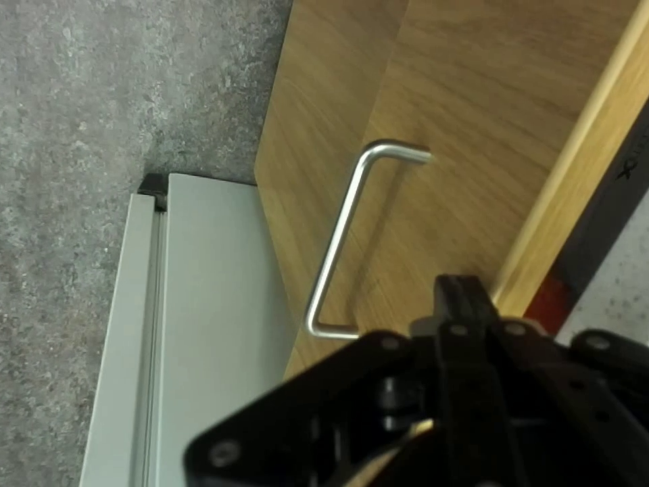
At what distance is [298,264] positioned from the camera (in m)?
0.57

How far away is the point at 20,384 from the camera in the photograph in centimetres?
120.6

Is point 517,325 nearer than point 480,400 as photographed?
No

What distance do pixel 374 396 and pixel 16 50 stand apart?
0.98 meters

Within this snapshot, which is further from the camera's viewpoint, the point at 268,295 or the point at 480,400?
the point at 268,295

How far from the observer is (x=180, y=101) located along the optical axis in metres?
0.95

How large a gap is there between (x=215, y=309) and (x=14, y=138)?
1.877 feet

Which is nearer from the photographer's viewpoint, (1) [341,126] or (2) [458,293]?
(2) [458,293]

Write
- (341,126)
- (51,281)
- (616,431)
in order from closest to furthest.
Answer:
(616,431) → (341,126) → (51,281)

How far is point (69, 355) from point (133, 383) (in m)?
0.78

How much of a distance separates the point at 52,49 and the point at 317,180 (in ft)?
2.01

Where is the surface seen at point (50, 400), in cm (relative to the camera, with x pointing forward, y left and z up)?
(124.6, 65.5, -37.6)

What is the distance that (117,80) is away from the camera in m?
0.92

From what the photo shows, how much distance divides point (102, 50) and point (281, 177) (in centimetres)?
44.1

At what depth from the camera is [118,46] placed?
2.918 ft

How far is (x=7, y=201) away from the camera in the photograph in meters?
0.99

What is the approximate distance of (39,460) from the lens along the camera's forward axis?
1.33m

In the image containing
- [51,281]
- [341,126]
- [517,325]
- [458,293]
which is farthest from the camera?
[51,281]

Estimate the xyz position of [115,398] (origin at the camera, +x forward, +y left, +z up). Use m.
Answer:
(0.503, 0.204, -0.152)

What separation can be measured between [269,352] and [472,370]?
1.717ft

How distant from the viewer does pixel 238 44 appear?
922 mm

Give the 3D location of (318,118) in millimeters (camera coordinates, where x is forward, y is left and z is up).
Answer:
(584, 7, 147)

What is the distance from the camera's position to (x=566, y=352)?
118 millimetres
